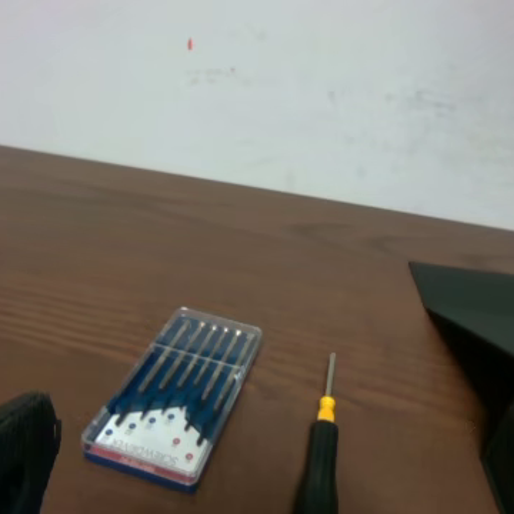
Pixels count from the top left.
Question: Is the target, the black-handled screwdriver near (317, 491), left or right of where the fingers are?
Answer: Right.

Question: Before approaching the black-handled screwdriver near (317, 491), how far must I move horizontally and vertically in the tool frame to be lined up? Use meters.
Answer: 0.018 meters right, 0.151 meters down.

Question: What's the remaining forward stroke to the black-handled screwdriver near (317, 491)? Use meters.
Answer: 0.097 meters.

